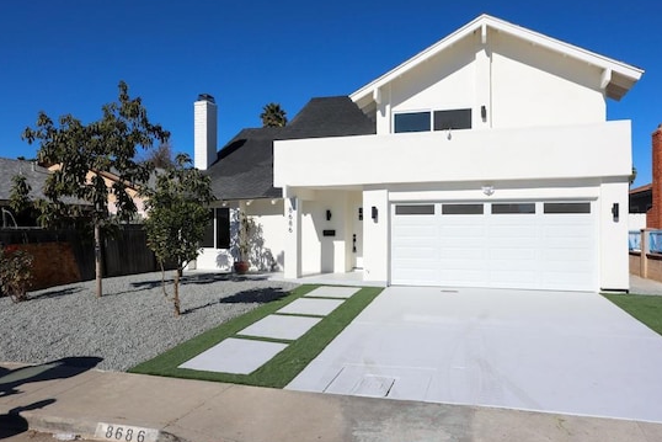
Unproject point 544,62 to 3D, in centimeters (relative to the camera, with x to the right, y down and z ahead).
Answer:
(579, -432, 1356)

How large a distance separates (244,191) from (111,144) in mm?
6106

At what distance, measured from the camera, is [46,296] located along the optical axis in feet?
40.5

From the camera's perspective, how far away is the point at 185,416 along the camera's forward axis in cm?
540

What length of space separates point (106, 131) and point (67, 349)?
5518 millimetres

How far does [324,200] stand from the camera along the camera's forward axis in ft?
52.6

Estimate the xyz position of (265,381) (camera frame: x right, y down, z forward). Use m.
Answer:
(-0.85, 2.06, 6.49)

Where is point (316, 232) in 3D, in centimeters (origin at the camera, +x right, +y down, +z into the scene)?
(-46, 35, 1603)

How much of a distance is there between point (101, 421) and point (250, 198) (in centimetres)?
1184

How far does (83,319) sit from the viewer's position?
9.91m

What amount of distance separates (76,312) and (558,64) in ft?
43.7

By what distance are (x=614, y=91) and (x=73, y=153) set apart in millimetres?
14319

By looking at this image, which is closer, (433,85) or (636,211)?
(433,85)

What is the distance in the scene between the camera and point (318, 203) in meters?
16.0

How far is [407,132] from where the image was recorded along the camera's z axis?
14.4 meters

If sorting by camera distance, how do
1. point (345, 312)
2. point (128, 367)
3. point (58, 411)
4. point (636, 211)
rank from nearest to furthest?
point (58, 411)
point (128, 367)
point (345, 312)
point (636, 211)

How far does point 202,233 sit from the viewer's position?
32.8ft

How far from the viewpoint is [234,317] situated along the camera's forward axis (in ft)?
32.5

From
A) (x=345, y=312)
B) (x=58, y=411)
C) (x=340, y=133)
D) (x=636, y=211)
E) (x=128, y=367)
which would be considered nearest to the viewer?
(x=58, y=411)

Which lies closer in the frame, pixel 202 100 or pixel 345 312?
pixel 345 312

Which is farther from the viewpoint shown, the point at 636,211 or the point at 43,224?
the point at 636,211

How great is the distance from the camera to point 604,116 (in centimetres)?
1306

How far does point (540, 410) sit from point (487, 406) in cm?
54
